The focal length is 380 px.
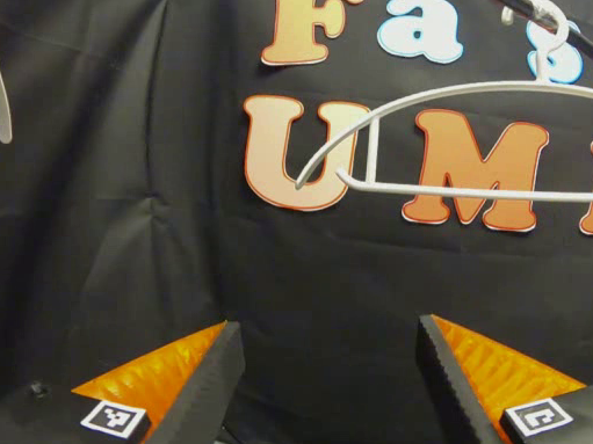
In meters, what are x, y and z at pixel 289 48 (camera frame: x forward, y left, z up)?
(0.810, 0.024, 0.476)

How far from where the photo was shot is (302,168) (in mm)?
852

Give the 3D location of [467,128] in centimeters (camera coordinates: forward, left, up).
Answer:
(76.1, -39.2, 23.5)

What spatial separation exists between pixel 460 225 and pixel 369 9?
63.6cm

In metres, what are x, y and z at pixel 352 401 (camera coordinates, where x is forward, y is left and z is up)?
(0.918, -0.138, -0.577)

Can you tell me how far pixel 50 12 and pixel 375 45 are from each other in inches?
29.12

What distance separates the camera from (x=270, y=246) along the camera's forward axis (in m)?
0.900

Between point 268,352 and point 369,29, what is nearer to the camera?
point 369,29

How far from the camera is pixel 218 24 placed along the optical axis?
84.7 cm

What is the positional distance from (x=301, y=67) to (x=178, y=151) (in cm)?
40.3

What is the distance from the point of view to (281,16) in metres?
0.800

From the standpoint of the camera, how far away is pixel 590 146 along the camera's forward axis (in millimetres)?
732

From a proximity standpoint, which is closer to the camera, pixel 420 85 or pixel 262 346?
pixel 420 85

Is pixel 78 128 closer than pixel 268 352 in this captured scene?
Yes

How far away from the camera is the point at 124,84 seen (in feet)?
2.662

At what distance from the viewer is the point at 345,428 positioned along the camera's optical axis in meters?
0.930

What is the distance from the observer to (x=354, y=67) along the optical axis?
78.3 centimetres

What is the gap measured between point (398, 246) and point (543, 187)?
40.6 cm

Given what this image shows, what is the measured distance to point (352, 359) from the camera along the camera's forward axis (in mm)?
908

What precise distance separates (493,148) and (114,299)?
101.6 cm

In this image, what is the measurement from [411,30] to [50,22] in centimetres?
81.1
